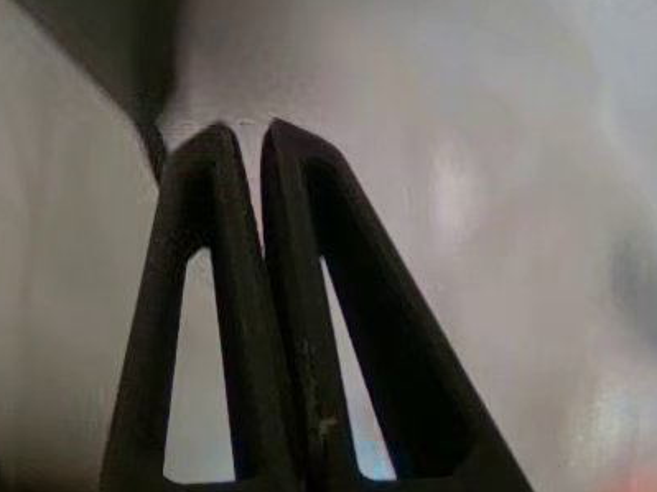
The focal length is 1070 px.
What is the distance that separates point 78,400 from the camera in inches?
31.32

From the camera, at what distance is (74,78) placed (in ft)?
2.111

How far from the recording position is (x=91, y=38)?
0.380 m

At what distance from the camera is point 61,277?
0.723 meters

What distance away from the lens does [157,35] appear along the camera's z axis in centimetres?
33.6

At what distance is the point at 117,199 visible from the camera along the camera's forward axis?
72.1 centimetres

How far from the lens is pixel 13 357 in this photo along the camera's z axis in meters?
0.731

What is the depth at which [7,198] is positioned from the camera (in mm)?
658
